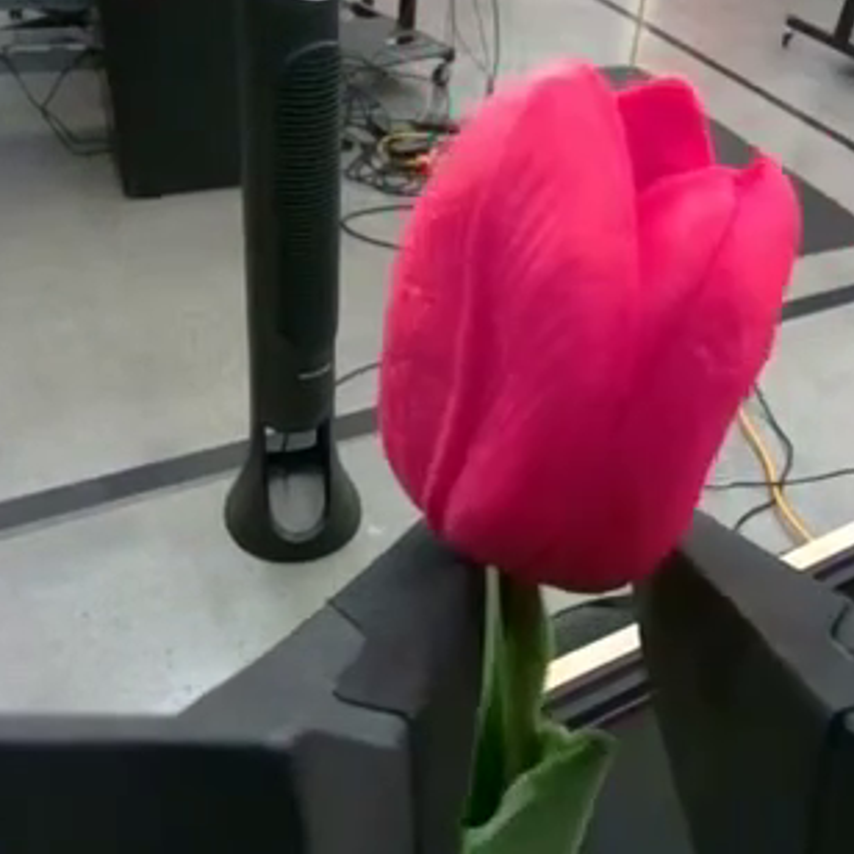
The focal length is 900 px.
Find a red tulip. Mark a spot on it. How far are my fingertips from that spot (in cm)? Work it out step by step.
Where the fingertips would meet: pixel (562, 528), depth ~ 11.0 cm
Red tulip: pixel (597, 253), depth ~ 7.6 cm
Ahead = object depth - fingertip depth = 7.6 - 11.0 = -3.4 cm
Right of the fingertips ~ 0.0 cm
Down from the fingertips ~ -2.9 cm
Straight-line distance = sqrt(ahead**2 + right**2 + down**2) = sqrt((-3.4)**2 + 0.0**2 + (-2.9)**2) = 4.5 cm
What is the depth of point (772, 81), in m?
3.790
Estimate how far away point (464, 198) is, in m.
0.082
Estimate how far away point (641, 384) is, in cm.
7.6
